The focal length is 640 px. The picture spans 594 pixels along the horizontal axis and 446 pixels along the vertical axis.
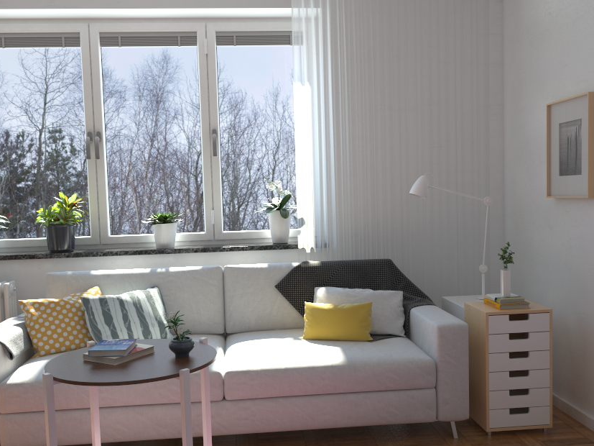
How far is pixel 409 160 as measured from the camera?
13.7ft

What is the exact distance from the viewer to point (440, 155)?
4193mm

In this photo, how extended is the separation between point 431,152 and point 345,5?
109 centimetres

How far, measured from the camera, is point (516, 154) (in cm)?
411

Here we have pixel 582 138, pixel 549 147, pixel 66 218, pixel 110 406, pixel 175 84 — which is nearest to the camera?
pixel 110 406

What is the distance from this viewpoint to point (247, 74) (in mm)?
4357

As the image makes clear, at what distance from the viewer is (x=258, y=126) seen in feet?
14.4

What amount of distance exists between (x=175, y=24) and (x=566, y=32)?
7.90 ft

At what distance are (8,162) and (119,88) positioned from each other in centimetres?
88

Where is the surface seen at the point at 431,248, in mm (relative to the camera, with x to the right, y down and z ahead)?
(882, 168, 4182)

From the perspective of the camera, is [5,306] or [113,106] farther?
[113,106]

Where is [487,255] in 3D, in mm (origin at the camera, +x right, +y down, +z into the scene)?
(1263, 217, 4224)

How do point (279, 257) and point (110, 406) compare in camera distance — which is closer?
point (110, 406)

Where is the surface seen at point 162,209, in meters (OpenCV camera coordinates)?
(-0.92, -0.09, 4.34)

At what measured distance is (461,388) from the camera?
3.14m

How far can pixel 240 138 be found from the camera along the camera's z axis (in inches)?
172

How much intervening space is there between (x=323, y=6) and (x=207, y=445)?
9.06 ft

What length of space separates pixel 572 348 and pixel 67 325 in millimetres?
2747

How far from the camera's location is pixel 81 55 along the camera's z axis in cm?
421

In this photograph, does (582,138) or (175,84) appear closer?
(582,138)

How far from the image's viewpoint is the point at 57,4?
13.0ft

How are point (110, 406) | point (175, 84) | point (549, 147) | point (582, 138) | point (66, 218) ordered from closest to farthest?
point (110, 406) → point (582, 138) → point (549, 147) → point (66, 218) → point (175, 84)

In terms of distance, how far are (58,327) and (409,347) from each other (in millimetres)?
1863
